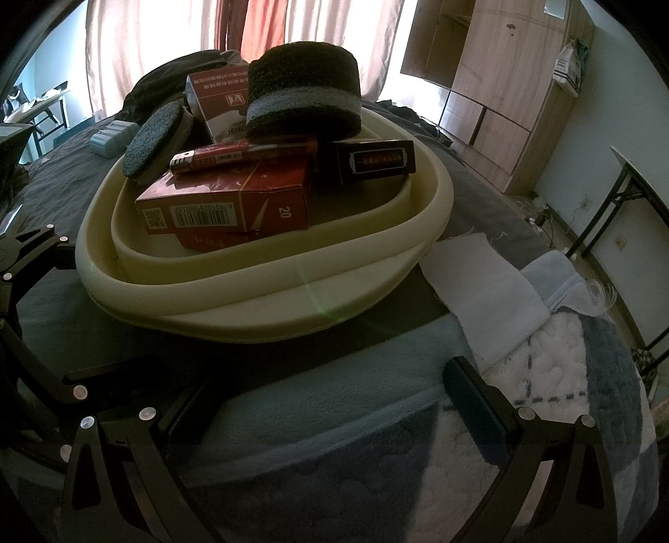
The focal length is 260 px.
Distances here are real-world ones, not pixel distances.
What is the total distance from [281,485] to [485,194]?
0.268 m

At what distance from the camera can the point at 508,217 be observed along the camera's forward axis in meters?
0.191

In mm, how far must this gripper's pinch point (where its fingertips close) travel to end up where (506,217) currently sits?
188

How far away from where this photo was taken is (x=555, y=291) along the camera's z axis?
0.137 meters

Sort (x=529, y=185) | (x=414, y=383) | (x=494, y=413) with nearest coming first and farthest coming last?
(x=494, y=413), (x=414, y=383), (x=529, y=185)

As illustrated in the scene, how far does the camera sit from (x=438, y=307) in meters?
0.124

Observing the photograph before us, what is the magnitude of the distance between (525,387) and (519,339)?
0.092 feet

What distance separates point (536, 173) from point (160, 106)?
1978 mm

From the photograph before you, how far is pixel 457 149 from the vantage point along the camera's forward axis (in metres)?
1.533

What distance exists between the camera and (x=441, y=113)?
1.531 meters

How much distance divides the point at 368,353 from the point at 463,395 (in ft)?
0.140

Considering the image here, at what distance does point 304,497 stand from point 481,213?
8.76 inches

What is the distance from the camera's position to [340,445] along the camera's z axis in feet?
0.269

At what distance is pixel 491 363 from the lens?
10.7cm

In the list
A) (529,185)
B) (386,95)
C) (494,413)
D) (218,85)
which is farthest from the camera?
(386,95)

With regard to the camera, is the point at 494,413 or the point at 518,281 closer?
the point at 494,413

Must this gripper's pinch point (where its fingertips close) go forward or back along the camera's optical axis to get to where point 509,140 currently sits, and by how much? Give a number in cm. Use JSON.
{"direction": "forward", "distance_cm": 99.8}

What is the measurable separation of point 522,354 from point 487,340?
26mm

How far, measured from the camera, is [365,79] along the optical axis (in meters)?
1.581

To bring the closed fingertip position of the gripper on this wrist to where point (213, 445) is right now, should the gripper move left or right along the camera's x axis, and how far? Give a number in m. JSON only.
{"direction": "left", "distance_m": 0.045}

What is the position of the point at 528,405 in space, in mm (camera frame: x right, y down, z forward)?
(95, 59, 93)

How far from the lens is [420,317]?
0.390 ft

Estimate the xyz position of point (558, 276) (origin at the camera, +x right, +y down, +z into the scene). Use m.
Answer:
(0.172, -0.008, 0.147)

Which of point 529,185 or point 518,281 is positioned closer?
point 518,281

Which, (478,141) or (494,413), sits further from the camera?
(478,141)

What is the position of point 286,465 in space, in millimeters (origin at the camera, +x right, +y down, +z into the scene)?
(-17, 63, 75)

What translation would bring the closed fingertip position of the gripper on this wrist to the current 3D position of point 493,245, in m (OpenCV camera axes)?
(0.112, -0.066, 0.031)
